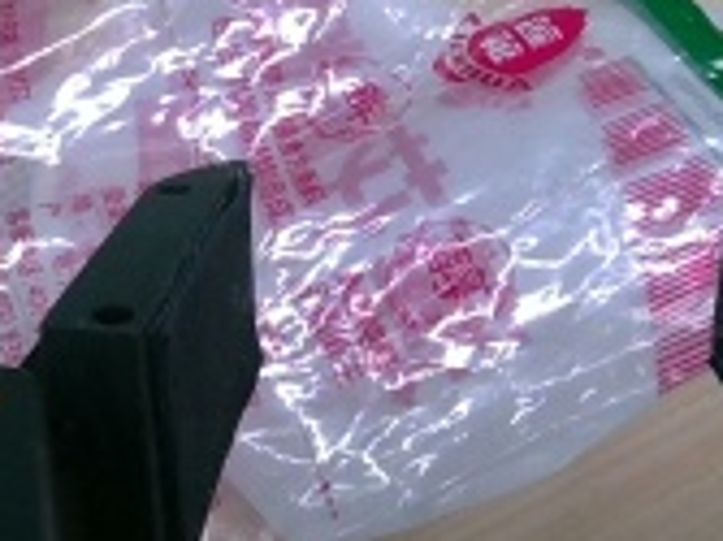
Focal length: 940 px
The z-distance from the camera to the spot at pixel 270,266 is 15.4 cm.
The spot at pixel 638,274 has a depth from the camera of 14.1 cm.
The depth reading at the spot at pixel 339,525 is 13.1 cm.
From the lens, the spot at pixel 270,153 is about 16.5 cm away.
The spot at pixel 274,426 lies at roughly 14.1 cm from the camera.
